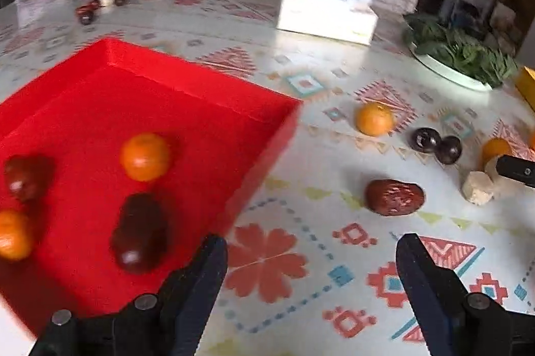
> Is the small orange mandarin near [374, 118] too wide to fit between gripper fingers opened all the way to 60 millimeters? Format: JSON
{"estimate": false}
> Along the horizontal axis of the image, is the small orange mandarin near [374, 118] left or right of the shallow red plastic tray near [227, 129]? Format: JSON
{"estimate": "right"}
